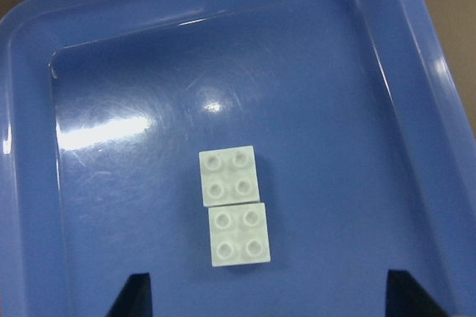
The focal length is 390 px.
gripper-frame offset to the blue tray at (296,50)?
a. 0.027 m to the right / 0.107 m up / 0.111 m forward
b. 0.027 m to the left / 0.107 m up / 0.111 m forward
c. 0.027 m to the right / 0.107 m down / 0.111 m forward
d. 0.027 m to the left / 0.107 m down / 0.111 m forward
a
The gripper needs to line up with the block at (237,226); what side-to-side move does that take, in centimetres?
1.2 cm to the left
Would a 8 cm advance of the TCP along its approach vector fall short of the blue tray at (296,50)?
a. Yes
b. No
a
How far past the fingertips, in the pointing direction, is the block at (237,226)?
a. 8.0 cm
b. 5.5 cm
b
